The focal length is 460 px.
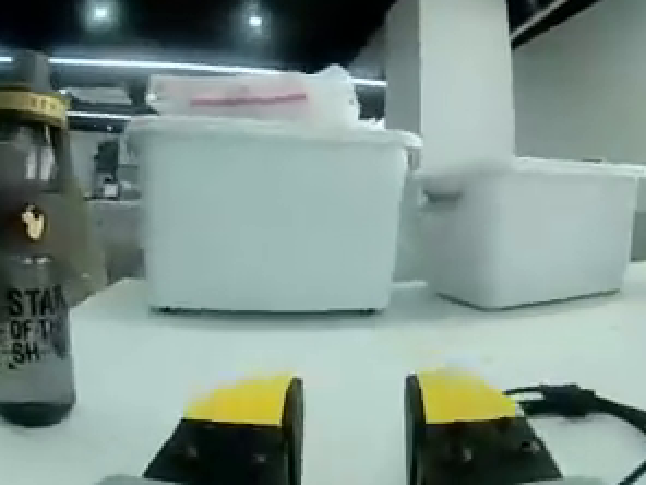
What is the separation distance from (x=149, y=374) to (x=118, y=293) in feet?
1.34

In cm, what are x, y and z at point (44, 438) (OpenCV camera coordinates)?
(-17.5, 13.3, 23.6)

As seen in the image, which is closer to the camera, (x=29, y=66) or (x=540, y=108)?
(x=29, y=66)

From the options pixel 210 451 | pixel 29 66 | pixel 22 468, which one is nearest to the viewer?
pixel 210 451

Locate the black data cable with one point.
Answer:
[568, 400]

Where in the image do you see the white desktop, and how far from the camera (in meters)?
(365, 330), 0.597 meters

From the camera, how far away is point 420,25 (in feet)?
8.92

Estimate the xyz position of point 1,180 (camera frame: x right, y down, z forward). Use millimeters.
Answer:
(-196, -27, 228)

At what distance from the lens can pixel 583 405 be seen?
0.900 ft

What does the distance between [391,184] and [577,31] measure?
352.7cm

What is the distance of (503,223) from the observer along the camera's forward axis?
0.65 m

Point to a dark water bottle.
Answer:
(25,254)

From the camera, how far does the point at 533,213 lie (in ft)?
2.14

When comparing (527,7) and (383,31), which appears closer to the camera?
(527,7)

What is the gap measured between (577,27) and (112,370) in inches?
156.14

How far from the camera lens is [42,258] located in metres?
0.25

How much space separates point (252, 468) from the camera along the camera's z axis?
0.08 m

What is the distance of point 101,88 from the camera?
16.039 feet

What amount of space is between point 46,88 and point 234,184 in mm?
363

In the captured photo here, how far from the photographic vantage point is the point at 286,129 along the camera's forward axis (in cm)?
59.6
